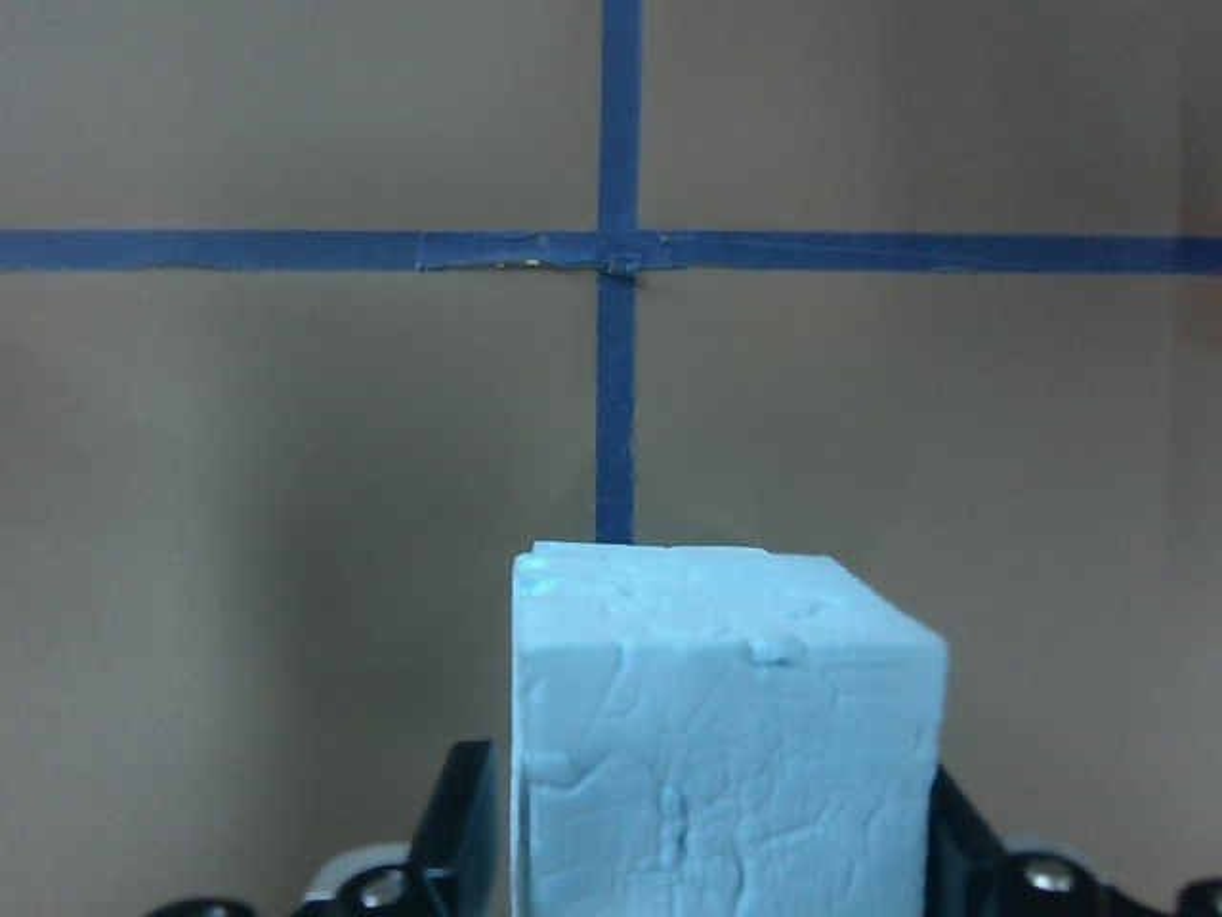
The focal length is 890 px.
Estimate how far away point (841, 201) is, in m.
0.23
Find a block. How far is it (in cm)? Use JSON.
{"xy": [728, 707], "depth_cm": 13.5}
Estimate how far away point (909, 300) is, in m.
0.23
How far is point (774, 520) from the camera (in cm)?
23.7
